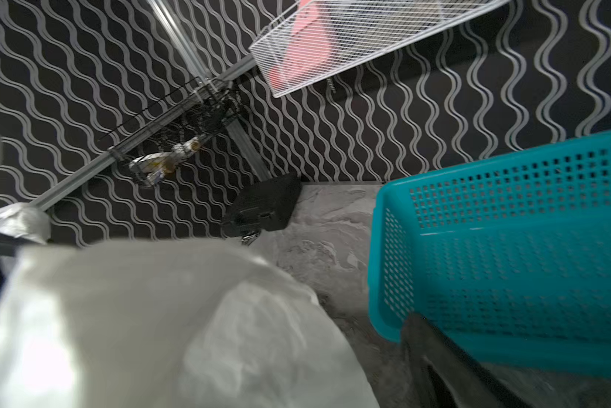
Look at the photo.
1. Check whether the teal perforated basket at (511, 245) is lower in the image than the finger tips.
no
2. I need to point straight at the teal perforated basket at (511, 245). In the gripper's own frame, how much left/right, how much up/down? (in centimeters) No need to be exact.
right: 34 centimeters and down: 15 centimeters
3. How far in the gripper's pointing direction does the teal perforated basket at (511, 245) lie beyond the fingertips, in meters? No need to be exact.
0.24 meters
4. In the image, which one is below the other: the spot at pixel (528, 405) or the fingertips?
the spot at pixel (528, 405)
